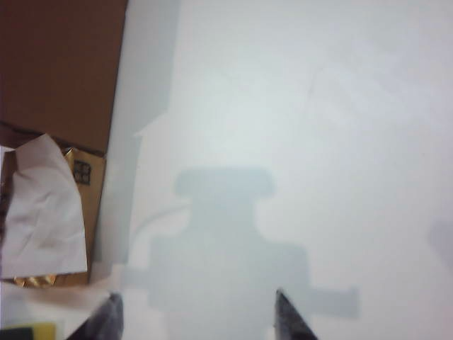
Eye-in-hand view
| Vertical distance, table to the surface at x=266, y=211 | 0.0 cm. |
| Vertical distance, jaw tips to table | 16.5 cm. |
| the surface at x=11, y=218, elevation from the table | 6.4 cm. |
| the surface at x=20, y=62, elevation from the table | 10.9 cm. |
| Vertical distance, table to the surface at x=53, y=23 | 8.9 cm. |
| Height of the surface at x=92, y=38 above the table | 4.6 cm. |
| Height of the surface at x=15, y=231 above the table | 6.3 cm. |
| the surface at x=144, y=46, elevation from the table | 0.0 cm. |
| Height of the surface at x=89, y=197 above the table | 2.1 cm. |
